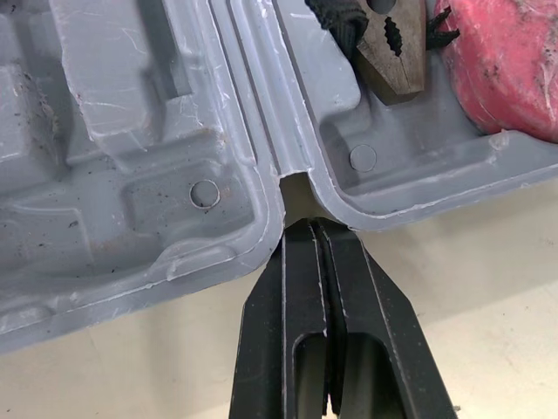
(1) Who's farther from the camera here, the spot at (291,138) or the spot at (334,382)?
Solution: spot at (291,138)
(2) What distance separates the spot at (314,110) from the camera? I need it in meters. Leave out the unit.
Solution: 0.087
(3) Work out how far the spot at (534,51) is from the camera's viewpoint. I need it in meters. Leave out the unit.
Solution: 0.091
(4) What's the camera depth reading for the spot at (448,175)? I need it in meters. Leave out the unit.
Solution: 0.090
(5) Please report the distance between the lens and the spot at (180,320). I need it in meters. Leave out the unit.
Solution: 0.096
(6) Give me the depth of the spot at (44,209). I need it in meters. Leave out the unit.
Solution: 0.093
